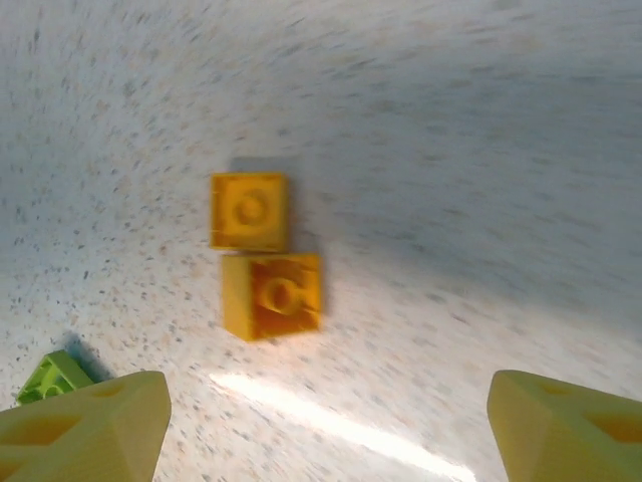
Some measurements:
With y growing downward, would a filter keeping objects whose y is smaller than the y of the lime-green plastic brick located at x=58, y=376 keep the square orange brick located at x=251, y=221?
yes
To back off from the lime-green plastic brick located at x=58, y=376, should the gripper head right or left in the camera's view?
right
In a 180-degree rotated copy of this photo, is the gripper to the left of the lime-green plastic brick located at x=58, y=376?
yes
